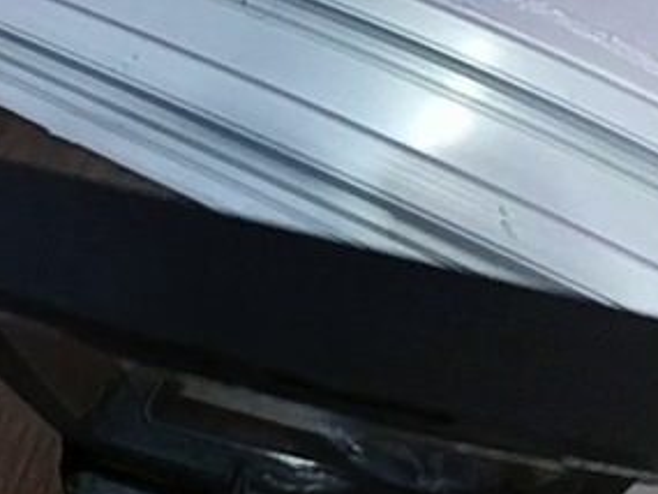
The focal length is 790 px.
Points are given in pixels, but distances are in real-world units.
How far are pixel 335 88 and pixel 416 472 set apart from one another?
11.3cm

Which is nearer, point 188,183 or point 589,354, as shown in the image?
point 589,354

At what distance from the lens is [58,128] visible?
123 millimetres

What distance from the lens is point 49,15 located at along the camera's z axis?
129 mm

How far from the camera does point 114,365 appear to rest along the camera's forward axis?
0.055 m

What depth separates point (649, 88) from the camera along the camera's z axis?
15.1 cm

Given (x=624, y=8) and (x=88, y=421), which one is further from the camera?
(x=624, y=8)

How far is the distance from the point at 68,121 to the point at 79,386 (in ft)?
0.229

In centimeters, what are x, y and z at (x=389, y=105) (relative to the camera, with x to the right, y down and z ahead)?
(1.3, -3.0, 16.3)

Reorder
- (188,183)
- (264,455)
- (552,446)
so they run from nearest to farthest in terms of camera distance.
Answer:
1. (552,446)
2. (264,455)
3. (188,183)

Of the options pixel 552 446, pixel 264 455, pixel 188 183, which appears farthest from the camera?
pixel 188 183

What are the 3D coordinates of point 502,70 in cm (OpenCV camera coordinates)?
(3.7, -3.7, 16.0)

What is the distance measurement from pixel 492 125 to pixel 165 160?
7.3cm

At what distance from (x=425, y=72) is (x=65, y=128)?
79 mm

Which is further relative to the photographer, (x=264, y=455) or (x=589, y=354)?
(x=264, y=455)

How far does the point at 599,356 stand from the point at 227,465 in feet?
0.149

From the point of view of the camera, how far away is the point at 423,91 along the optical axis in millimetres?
164

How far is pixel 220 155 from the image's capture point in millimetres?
128

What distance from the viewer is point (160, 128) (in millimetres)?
127

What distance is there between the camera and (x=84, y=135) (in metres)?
0.123

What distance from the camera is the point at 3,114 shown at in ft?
0.406

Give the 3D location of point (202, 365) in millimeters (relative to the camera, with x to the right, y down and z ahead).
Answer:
(-8, 8, 49)
